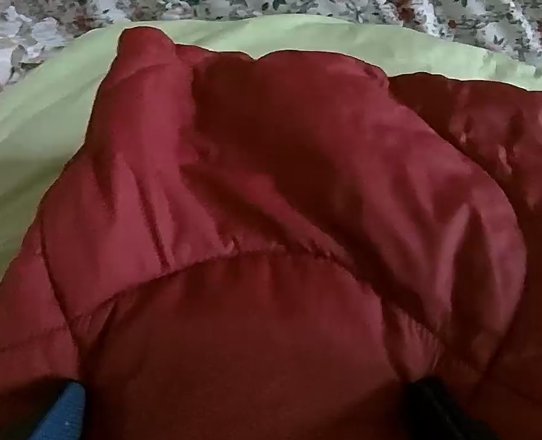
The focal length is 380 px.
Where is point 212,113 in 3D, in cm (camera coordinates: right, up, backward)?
(-2.4, 4.5, -15.4)

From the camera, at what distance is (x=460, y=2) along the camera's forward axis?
37.2 centimetres

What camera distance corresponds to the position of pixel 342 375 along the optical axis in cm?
9.7

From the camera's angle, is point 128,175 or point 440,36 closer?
point 128,175

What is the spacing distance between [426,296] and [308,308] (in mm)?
38

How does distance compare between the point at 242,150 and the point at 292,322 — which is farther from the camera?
the point at 242,150

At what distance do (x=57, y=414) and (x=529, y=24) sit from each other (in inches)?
23.10

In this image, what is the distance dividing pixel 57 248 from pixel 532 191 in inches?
7.08

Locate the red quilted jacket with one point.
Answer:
(278, 251)

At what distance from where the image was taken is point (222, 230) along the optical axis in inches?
4.78

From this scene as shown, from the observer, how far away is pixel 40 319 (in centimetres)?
9.7

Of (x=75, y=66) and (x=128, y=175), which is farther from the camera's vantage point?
(x=75, y=66)

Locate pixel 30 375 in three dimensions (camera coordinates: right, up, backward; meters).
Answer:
(-0.070, -0.043, -0.088)

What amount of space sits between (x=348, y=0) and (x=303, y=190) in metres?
0.377

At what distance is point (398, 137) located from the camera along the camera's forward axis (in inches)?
5.50

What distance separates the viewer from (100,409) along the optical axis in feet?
0.296

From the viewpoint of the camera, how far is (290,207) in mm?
125

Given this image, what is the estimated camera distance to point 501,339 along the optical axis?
10.3cm
